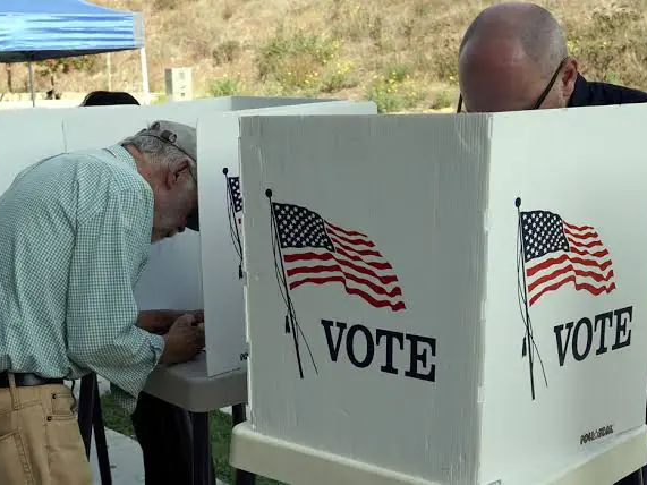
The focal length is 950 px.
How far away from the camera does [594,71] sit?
15697 millimetres

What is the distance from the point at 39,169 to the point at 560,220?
1131mm

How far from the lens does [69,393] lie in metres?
2.04

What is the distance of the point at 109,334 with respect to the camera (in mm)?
1909

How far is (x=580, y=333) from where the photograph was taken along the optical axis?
1.43 metres

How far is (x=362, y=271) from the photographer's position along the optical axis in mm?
1392

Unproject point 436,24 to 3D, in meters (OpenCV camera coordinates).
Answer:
(2.43, -4.68, 20.32)

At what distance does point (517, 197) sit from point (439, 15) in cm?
2034

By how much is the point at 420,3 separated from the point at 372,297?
21208 millimetres

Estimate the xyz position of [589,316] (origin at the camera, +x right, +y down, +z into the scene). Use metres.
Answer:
(0.40, 0.11, 1.44)

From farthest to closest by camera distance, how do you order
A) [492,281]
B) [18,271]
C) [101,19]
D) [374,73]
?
1. [374,73]
2. [101,19]
3. [18,271]
4. [492,281]

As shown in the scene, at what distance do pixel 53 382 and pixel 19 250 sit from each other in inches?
11.8

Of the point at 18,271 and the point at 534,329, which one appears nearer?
the point at 534,329

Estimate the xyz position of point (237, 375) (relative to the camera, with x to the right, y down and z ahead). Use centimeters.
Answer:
(-19, 30, 213)

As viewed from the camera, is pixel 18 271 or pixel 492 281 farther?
pixel 18 271

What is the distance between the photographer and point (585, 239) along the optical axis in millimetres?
1407

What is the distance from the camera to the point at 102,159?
1.96 meters

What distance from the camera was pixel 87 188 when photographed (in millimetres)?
1892

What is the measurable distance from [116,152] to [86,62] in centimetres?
2450

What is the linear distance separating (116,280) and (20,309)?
203mm

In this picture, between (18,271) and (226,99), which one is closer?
(18,271)

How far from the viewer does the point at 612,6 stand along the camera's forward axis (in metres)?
17.5

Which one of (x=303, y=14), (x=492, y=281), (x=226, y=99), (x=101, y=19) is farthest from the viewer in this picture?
(x=303, y=14)
